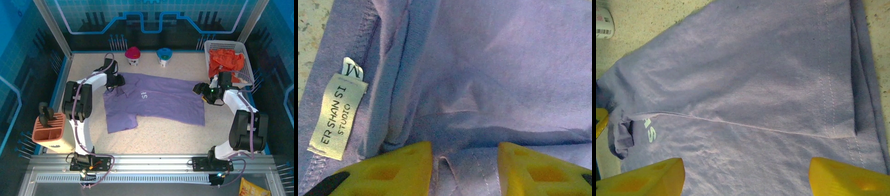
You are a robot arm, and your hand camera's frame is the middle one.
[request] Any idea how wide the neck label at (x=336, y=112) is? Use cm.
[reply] 1.6 cm
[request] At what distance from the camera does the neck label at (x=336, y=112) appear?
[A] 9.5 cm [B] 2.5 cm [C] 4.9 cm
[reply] [A]
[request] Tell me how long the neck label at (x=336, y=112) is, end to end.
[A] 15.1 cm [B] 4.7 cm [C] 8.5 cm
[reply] [B]
